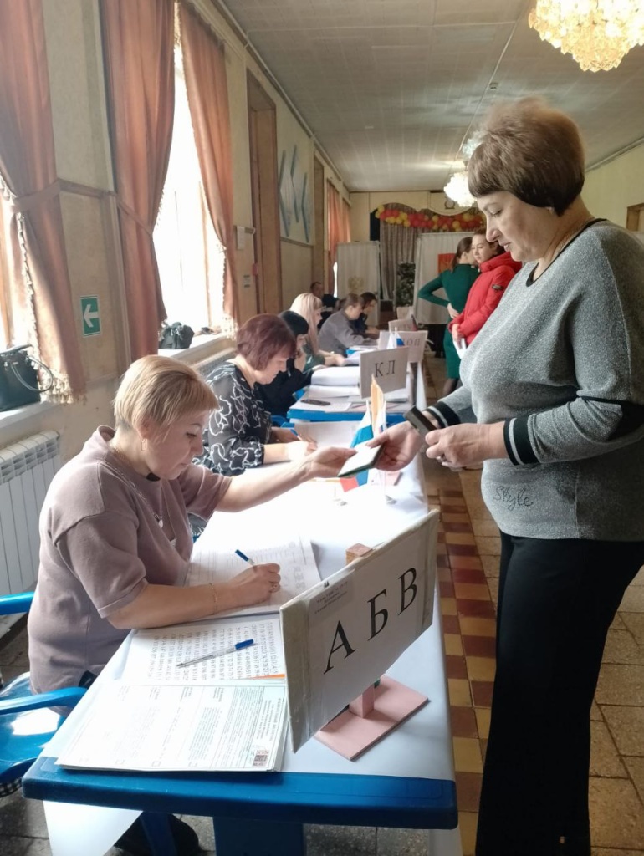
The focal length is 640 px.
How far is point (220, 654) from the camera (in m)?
1.051
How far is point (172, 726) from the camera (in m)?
0.865
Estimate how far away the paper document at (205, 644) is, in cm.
105.4
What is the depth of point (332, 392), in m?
3.658
